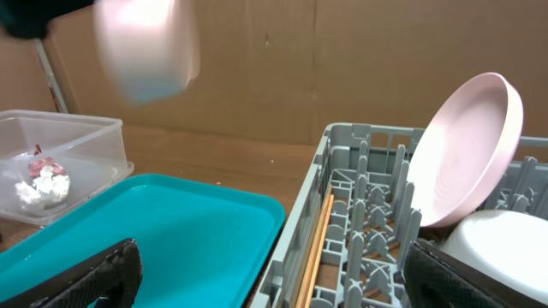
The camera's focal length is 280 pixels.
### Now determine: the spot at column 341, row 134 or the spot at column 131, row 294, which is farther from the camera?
the spot at column 341, row 134

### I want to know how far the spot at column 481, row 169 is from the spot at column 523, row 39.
~33.2 cm

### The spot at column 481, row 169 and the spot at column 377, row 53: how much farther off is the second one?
~25.4 cm

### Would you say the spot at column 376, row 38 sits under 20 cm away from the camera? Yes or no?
no

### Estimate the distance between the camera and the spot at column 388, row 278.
~26.8 cm

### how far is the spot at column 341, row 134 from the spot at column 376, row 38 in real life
~20.0 cm

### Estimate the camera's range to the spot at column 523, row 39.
~44.0 cm

